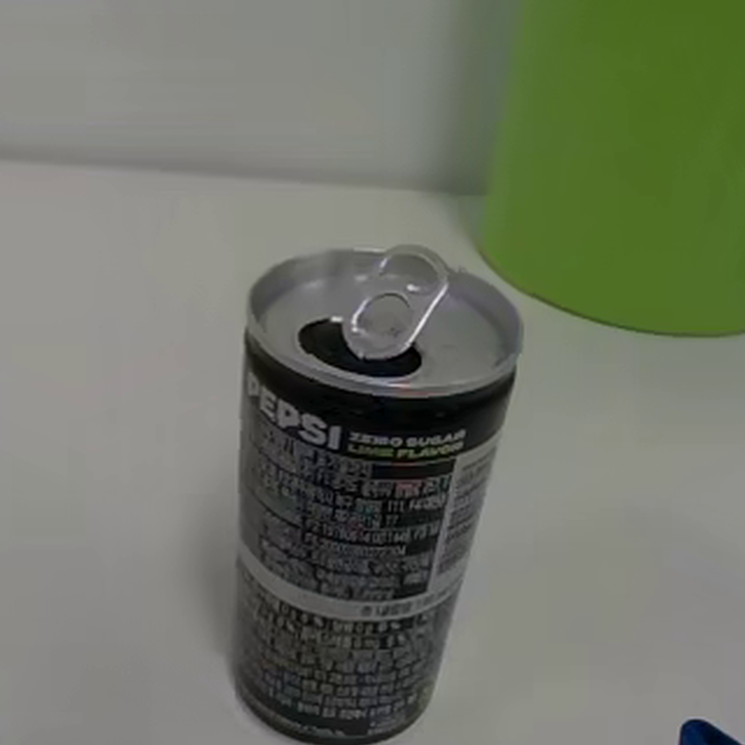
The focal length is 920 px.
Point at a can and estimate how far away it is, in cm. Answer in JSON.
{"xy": [371, 424], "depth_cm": 15.7}
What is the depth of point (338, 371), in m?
0.156
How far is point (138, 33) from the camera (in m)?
0.449
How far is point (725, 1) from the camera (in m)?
0.321
